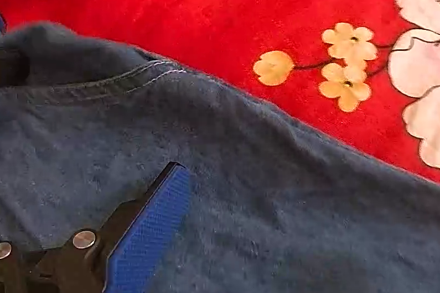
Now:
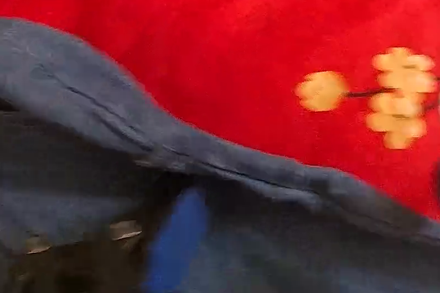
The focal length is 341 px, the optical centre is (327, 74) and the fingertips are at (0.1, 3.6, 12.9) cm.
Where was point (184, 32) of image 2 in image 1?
[146, 31]
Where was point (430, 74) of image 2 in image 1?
[376, 43]
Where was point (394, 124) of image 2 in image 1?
[344, 90]
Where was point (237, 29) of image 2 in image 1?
[193, 23]
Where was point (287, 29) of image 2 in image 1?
[239, 18]
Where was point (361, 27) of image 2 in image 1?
[309, 9]
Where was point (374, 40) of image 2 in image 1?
[322, 18]
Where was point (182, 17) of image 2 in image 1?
[142, 19]
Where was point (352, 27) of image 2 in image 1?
[300, 10]
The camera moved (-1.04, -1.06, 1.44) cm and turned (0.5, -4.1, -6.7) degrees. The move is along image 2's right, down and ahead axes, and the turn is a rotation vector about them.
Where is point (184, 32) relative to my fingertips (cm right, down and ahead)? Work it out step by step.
Match in image 1: (146, 31)
Lens distortion: too large to triangulate
Depth by eye ≈ 13.9 cm
Right of the camera ≈ -6.3 cm
Down from the camera ≈ -1.8 cm
Offset = (right, down, depth) - fingertips = (-6.3, -1.8, 13.9) - (0.1, 3.6, 12.9) = (-6.4, -5.4, 1.0) cm
Between the fingers? no
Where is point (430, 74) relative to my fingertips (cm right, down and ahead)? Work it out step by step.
Match in image 1: (376, 43)
Lens distortion: too large to triangulate
Depth by eye ≈ 15.7 cm
Right of the camera ≈ 4.9 cm
Down from the camera ≈ 0.0 cm
Offset = (right, down, depth) - fingertips = (4.9, 0.0, 15.7) - (0.1, 3.6, 12.9) = (4.8, -3.6, 2.8) cm
Between the fingers? no
